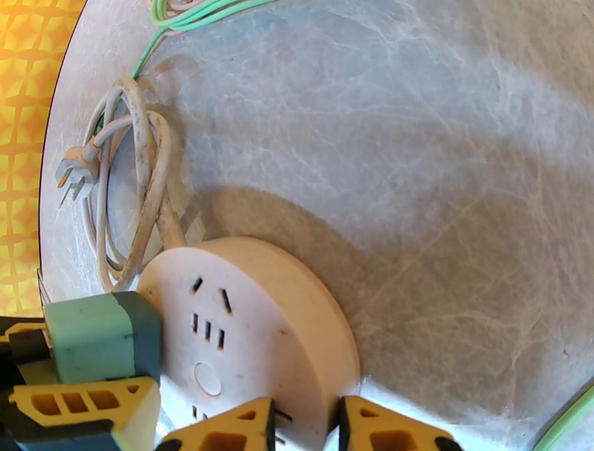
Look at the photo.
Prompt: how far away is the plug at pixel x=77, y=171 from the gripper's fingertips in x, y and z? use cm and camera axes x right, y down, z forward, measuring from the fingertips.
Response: (-15.2, -9.5, 6.7)

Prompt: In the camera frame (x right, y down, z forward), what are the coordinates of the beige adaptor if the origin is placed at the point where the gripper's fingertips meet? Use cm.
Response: (-1.7, -2.4, -0.2)

